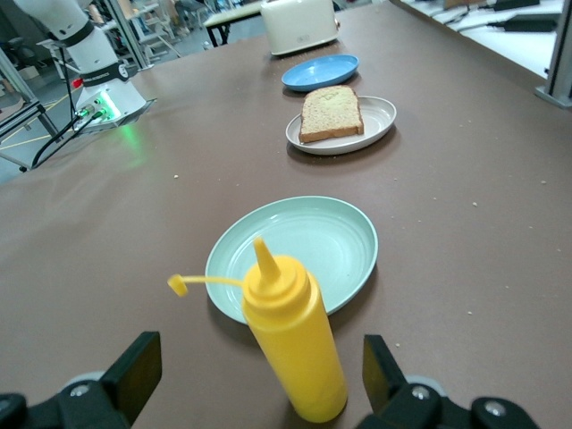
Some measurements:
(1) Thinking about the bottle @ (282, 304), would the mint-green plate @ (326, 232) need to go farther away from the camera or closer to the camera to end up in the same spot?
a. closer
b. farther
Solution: a
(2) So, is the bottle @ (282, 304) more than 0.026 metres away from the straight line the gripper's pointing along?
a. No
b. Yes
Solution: a
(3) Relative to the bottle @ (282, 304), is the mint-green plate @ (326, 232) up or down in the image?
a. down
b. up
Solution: b
